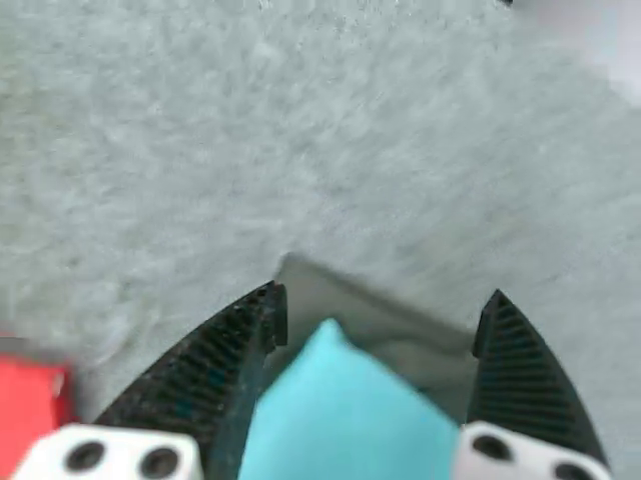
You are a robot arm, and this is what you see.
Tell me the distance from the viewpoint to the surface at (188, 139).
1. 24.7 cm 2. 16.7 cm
1
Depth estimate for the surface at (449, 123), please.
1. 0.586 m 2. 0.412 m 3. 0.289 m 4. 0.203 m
3
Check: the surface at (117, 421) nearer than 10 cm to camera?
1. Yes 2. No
1
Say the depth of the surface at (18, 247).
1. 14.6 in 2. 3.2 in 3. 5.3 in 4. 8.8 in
4
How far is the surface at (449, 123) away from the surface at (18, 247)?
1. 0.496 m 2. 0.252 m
2
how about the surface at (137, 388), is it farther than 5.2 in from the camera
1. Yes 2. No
2
